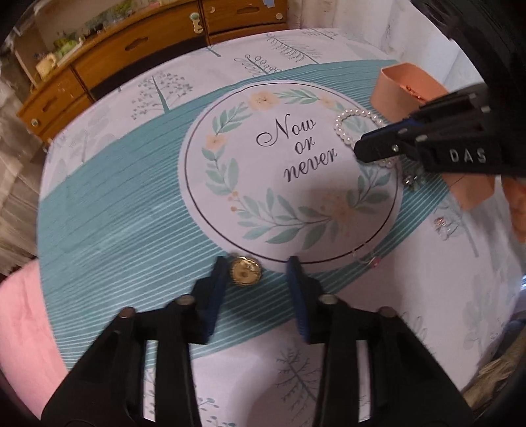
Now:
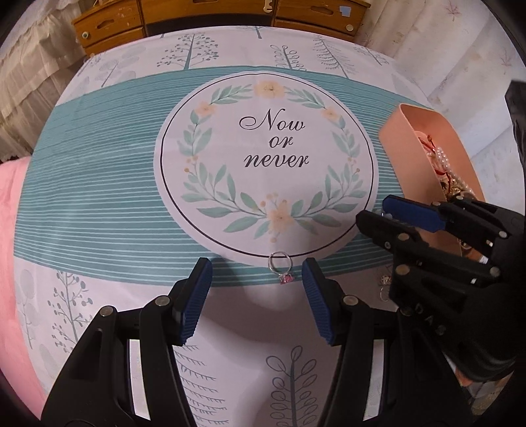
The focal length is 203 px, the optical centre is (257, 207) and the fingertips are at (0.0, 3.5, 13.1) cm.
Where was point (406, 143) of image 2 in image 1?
[400, 102]
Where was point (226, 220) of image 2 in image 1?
[299, 238]
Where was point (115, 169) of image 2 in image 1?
[150, 240]
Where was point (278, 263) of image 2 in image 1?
[360, 253]
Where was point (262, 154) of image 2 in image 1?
[296, 163]
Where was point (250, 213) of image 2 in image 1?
[316, 222]
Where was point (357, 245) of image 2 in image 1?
[407, 206]
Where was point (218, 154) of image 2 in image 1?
[256, 180]
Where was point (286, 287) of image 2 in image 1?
[379, 268]
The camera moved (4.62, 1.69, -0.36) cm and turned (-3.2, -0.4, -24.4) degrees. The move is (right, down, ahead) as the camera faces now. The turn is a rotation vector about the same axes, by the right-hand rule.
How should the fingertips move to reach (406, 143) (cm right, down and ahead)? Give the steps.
Same point in image 1: (400, 102)
Lens distortion: too large to triangulate
Depth by eye: about 15.7 cm
Right of the camera: about 15.2 cm
Down from the camera: about -6.6 cm
From the fingertips = (right, down, depth) - fingertips = (15.2, -6.6, 15.7) - (0.0, 3.5, 13.1) = (15.2, -10.1, 2.6) cm
Would closing now pinch that exact spot? no
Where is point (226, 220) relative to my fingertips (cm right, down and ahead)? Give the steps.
Same point in image 1: (299, 238)
Lens distortion: small
Without the rotation = (299, 238) rotated by (3.2, 0.4, 24.4) degrees = (286, 242)
Shift in x = 286 - 226 = 60 px
Pixels from centre = 286 - 257 = 29 px
Depth = (focal length * move right - pixels from centre * move ahead) / shift = (203 * 4.62 - 29 * (-0.36)) / 60 = (937.86 - (-10.44)) / 60 = 948.3 / 60 = 15.8 cm
Right of the camera = (x - centre x) * depth / focal length = (226 - 257) * 15.8 / 203 = -2.4 cm
Down from the camera = (y - centre y) * depth / focal length = (220 - 207) * 15.8 / 203 = 1.0 cm
From the fingertips = (right, down, depth) - fingertips = (-2.4, 1.0, 15.8) - (0.0, 3.5, 13.1) = (-2.4, -2.5, 2.7) cm
Would closing now pinch that exact spot? no
